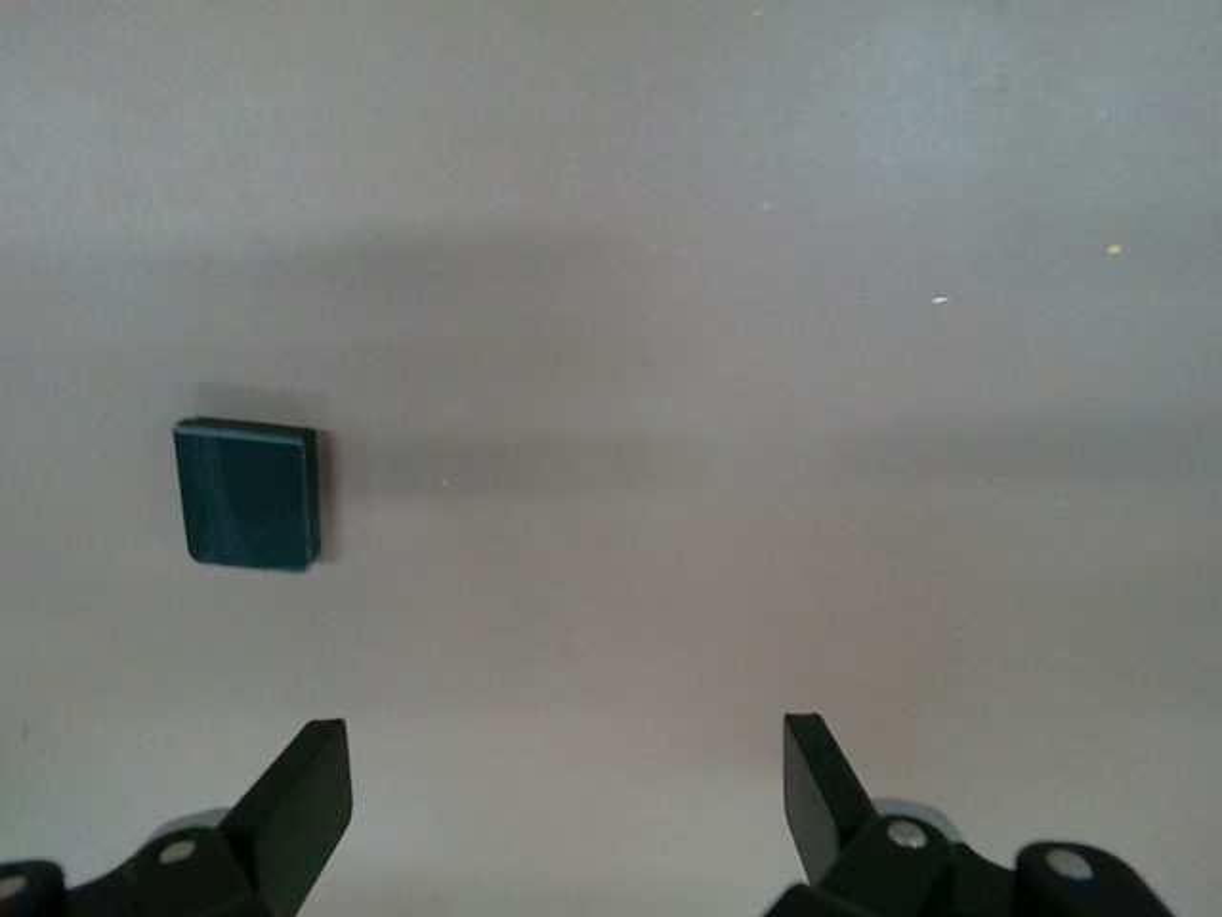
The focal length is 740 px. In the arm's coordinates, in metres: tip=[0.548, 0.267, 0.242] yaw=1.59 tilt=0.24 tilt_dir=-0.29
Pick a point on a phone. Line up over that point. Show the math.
Phone: pixel (249, 493)
Going straight down, the gripper lands at: (623, 419)
Error right in the picture ≈ -0.204 m
Error up in the picture ≈ -0.038 m
Picture right, in the arm's axes = (cos(yaw), sin(yaw)) = (cos(1.59), sin(1.59)) = (-0.019, 1.000)
Picture up, in the arm's axes = (-sin(yaw), cos(yaw)) = (-1.000, -0.019)
Move = error right × picture right + error up × picture up = -0.204 × (-0.019, 1.000) + (-0.038) × (-1.000, -0.019) = (0.042, -0.203) m
Goal = tip + move = (0.548, 0.267) + (0.042, -0.203) = (0.590, 0.064) m
Distance to move = √(0.042² + (-0.203)²) = 0.207 m
Lined up before the move (within 0.02 m)? 0.207 ≥ 0.02, so no
